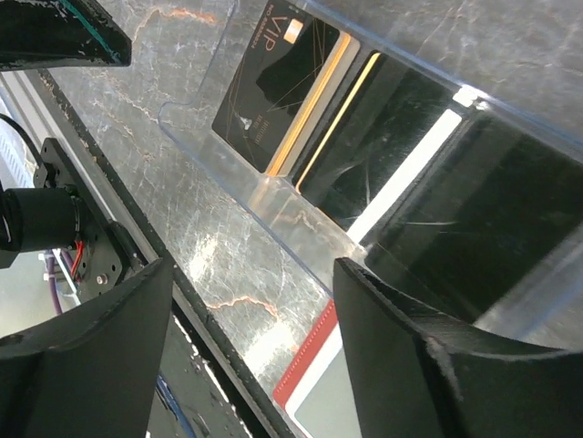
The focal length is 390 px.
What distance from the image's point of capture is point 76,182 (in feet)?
1.268

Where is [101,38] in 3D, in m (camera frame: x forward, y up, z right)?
(0.161, 0.077, -0.081)

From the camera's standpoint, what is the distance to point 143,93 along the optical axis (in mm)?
326

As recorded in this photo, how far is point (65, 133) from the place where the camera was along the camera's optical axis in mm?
411

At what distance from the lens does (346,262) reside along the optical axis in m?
0.139

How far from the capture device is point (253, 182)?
0.866 ft

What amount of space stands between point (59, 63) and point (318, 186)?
0.460 feet

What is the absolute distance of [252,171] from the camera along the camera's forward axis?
0.264 m

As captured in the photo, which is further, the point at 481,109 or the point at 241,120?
the point at 241,120

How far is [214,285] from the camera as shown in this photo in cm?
29.2

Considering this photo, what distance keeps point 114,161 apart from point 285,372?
0.248 meters

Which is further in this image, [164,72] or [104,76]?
[104,76]

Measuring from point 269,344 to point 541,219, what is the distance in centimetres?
17.5

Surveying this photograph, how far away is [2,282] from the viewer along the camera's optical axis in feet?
1.798

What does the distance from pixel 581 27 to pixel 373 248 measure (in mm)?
123

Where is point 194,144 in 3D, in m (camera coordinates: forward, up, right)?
(0.295, 0.057, -0.074)

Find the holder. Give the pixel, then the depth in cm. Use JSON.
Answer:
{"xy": [272, 205], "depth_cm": 25.6}

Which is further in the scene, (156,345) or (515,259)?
(515,259)
